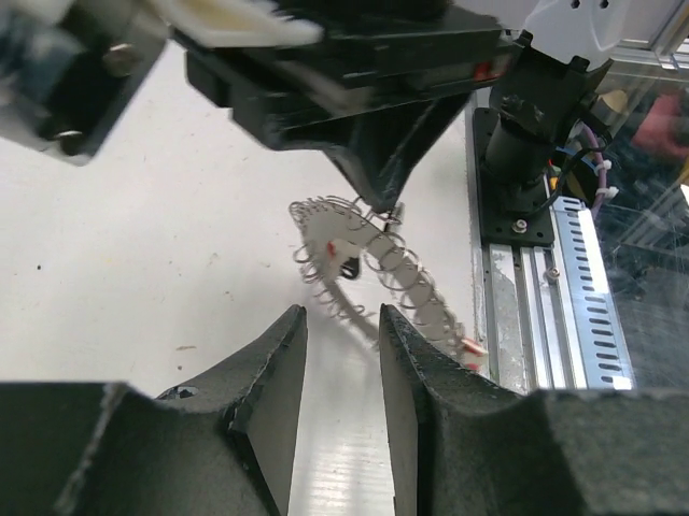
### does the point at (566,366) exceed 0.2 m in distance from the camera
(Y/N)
Y.

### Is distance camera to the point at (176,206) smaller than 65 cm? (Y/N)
Y.

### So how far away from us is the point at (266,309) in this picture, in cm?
About 35.8 cm.

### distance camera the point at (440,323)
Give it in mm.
About 222 mm.

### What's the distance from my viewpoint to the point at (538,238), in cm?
About 40.7 cm.

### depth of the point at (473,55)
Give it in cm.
About 13.5 cm.

